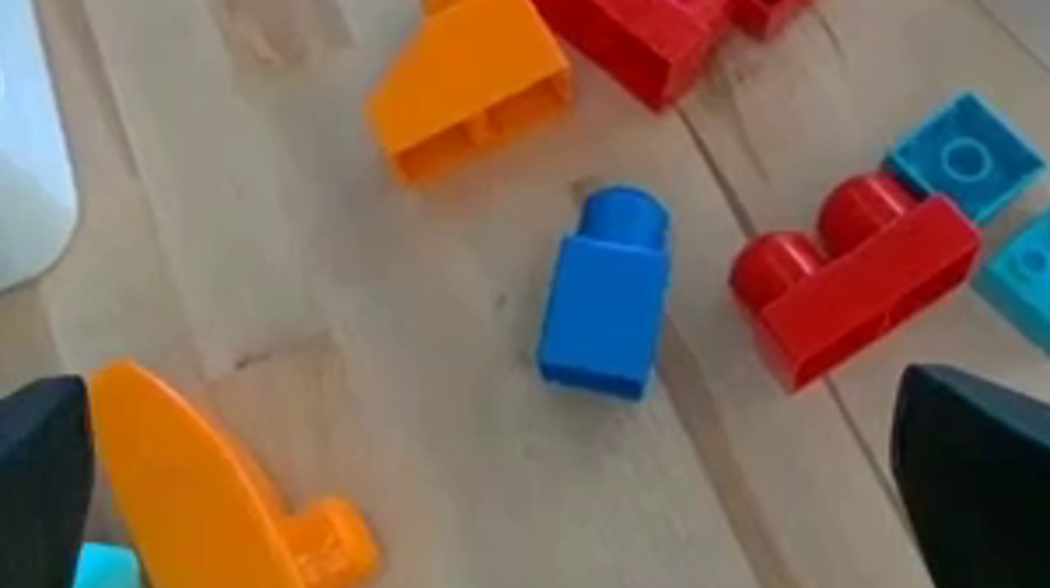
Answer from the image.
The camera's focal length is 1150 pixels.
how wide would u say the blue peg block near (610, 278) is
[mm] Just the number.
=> 32
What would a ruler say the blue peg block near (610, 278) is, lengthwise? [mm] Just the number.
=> 62
